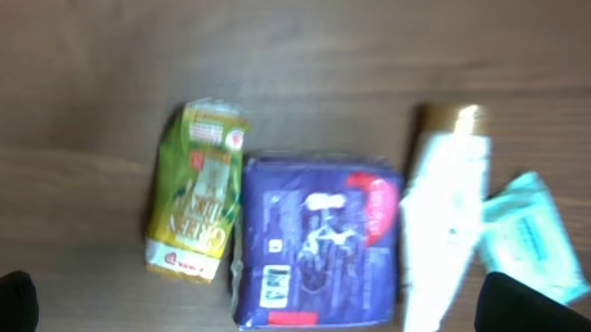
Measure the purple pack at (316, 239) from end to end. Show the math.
True size ≈ 12.7 cm
Edges: (314, 326), (318, 157)
Apparent size = √((318 − 314)² + (326 − 157)²) = 169 px
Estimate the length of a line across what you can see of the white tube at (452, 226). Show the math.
True size ≈ 6.6 cm
Edges: (403, 222), (482, 230)
Apparent size = √((482 − 403)² + (230 − 222)²) = 79 px
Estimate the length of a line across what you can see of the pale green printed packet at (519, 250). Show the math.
True size ≈ 7.8 cm
Edges: (486, 265), (565, 230)
Apparent size = √((565 − 486)² + (265 − 230)²) = 86 px
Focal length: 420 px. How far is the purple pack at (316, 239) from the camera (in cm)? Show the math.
Depth = focal length × true size ÷ apparent size = 420 × 12.7 ÷ 169 = 31.6 cm
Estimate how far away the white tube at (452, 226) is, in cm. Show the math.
Depth = focal length × true size ÷ apparent size = 420 × 6.6 ÷ 79 = 35.1 cm
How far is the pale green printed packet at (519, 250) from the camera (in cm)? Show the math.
Depth = focal length × true size ÷ apparent size = 420 × 7.8 ÷ 86 = 38.1 cm
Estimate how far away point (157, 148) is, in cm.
34.0
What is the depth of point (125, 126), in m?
0.335
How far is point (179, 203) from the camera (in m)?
0.312
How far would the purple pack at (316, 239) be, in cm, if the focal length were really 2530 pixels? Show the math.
Depth = focal length × true size ÷ apparent size = 2530 × 12.7 ÷ 169 = 190.1 cm
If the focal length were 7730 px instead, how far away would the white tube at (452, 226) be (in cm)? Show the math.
Depth = focal length × true size ÷ apparent size = 7730 × 6.6 ÷ 79 = 645.8 cm
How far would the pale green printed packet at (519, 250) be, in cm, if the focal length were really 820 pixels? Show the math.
Depth = focal length × true size ÷ apparent size = 820 × 7.8 ÷ 86 = 74.4 cm
